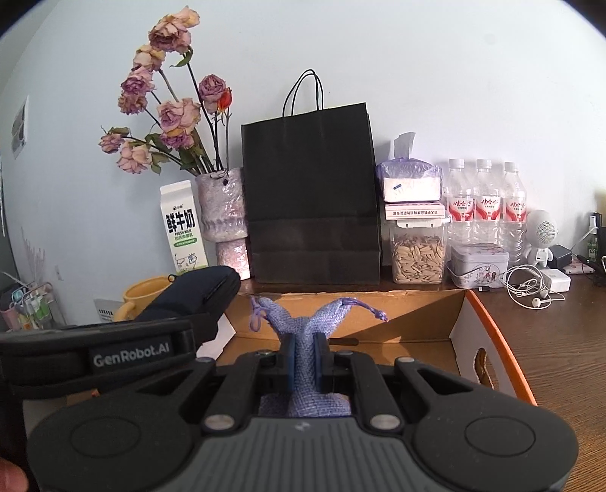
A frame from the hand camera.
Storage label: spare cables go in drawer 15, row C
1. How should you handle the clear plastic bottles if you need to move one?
Grip one gently around its middle and keep it upright so the thin plastic isn't crushed.
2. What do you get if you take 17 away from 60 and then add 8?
51
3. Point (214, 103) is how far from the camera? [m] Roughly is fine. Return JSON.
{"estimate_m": 0.41}
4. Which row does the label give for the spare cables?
The label says they go in row C.
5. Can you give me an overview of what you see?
A gripper is in the foreground with a bluish-purple knitted item between its jaws, in front of an open cardboard box on a dark wooden surface. Behind it are a vase of pinkish flowers, a carton, a black paper bag, a clear container, and some bottles. A small white fan and some cables sit on the right, against a pale wall.
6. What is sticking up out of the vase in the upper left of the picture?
Pink and purplish flowers
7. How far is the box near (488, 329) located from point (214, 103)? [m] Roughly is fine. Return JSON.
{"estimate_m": 0.52}
